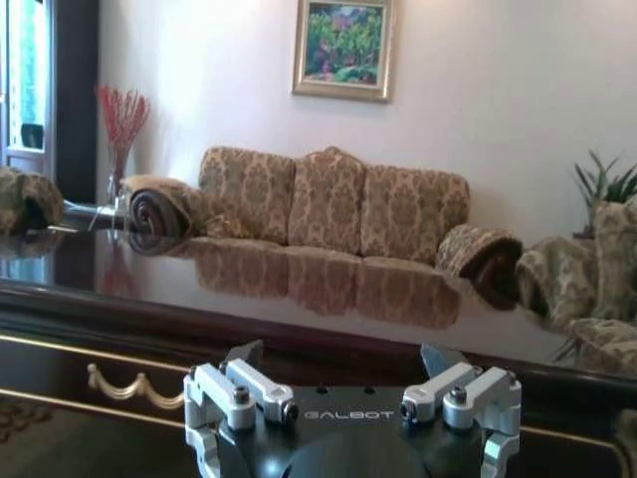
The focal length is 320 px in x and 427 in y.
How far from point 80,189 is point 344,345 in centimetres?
314.4

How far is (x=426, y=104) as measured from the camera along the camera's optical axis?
2.62m

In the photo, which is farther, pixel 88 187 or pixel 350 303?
pixel 88 187

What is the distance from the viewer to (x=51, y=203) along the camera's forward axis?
5.234ft

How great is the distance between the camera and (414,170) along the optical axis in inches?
94.82

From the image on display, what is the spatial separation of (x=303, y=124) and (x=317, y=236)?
802 millimetres

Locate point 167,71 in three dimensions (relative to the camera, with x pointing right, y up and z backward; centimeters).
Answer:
(-136.5, 114.6, -286.1)

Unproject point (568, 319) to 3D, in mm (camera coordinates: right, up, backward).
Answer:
(1012, -232, -1317)

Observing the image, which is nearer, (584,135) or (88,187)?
(584,135)

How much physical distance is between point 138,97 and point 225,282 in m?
2.65

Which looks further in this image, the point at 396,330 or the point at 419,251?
the point at 419,251

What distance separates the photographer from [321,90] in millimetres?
2696

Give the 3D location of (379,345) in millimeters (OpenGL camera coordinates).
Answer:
(110, -144, -614)

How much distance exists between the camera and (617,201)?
219.7 cm

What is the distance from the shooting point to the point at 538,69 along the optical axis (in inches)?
98.76

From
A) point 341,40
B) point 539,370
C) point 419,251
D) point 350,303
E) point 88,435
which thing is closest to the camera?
point 539,370

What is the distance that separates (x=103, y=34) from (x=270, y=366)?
3.35m

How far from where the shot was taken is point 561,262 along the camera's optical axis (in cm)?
142.3

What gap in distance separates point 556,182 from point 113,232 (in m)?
3.01

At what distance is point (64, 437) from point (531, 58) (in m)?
3.30

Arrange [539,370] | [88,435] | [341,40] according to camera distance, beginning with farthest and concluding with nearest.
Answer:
[341,40] > [88,435] > [539,370]

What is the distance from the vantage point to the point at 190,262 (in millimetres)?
1049

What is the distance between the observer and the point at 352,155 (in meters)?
2.70
